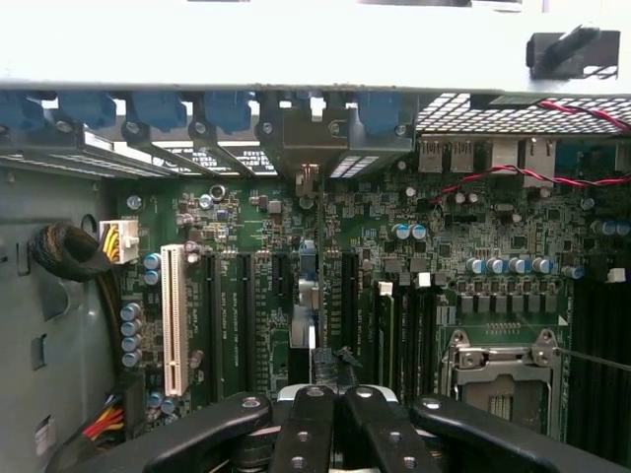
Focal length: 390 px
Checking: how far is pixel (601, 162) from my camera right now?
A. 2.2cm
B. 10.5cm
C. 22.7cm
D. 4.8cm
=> C
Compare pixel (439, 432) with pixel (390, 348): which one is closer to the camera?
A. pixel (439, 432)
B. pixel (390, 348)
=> A
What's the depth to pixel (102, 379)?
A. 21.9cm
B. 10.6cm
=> A
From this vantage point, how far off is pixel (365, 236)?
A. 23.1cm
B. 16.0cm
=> A
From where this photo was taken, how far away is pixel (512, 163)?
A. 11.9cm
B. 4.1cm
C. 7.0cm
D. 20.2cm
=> D
